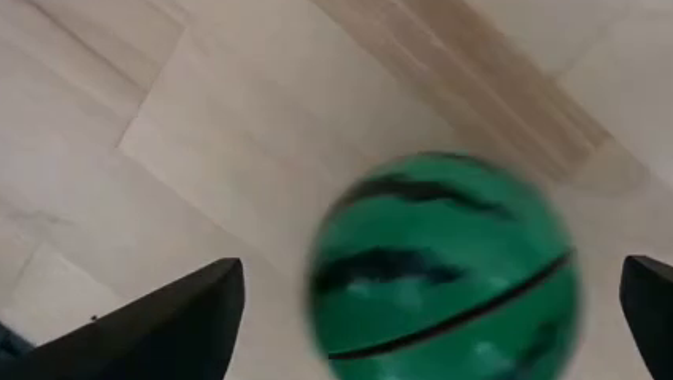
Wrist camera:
Ranking the green striped watermelon ball at (445,310) and the point at (627,159) by distance from the camera, which comes out farther? Return JSON.
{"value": "point at (627,159)"}
What's the camera-distance offset of the point at (245,78) beyond the point at (532,329), in m? Return JSON.
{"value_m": 0.040}
What depth would a depth sensor at the camera report for the point at (237,202), in m? Return JSON.
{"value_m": 0.152}
How far into the scene is the point at (494,294), counting from the camera, in m? Return JSON.
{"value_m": 0.095}
What is the depth value of the point at (348,266), in m? Return JSON.
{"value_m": 0.104}
How far away does the point at (245,38) sit from the point where this was shot, in m? Return JSON.
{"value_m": 0.133}
For the log: distance between the green striped watermelon ball at (445,310) and the point at (237,202), in m? Return JSON.
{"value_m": 0.077}
How far is the point at (245,38) located from the point at (494,294), in m? Return JSON.
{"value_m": 0.087}
